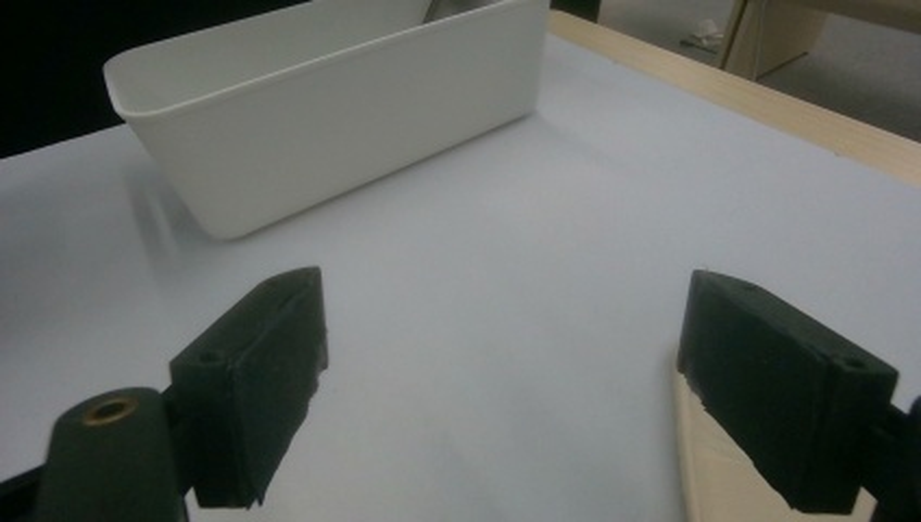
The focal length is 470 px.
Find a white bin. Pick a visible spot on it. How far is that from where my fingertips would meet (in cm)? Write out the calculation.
Where the fingertips would meet: pixel (496, 297), depth ≈ 11.2 cm
White bin: pixel (326, 120), depth ≈ 27.6 cm
Ahead = object depth − fingertip depth = 27.6 − 11.2 = 16.4 cm
Right of the fingertips ≈ -8.6 cm
Down from the fingertips ≈ -9.1 cm
Distance = √(ahead² + right² + down²) = √(16.4² + (-8.6)² + (-9.1)²) = 20.6 cm
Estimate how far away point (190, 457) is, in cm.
6.5
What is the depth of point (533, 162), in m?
0.336
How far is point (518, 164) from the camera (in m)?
0.336
